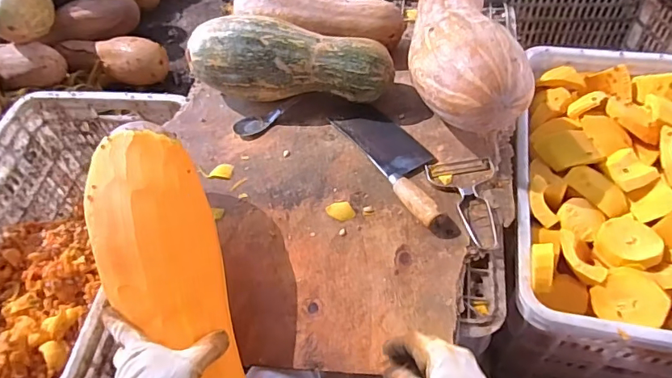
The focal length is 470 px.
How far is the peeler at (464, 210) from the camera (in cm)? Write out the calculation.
Edges: (484, 158), (484, 250)
Real size across the line of sight ≈ 12.4 cm
Size in pixels = 250 − 158 = 92 px
Depth = focal length × real size ÷ size in pixels = 470 × 12.4 ÷ 92 = 63.3 cm
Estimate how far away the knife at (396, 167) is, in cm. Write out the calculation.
Edges: (351, 111), (459, 233)
Real size across the line of sight ≈ 23.5 cm
Size in pixels = √((459 − 351)² + (233 − 111)²) = 163 px
Depth = focal length × real size ÷ size in pixels = 470 × 23.5 ÷ 163 = 67.8 cm
